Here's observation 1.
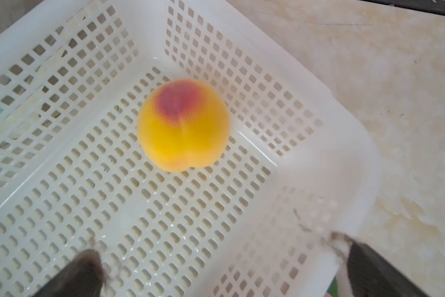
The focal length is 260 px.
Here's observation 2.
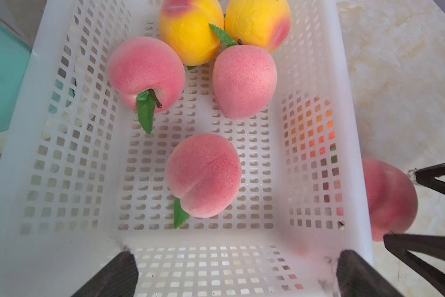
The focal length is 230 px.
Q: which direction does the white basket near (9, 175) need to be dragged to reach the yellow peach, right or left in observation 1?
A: right
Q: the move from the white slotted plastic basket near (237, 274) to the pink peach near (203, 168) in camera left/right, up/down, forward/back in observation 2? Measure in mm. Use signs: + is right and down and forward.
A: (-28, -77, 10)
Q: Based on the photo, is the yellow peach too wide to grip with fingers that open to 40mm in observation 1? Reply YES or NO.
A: YES
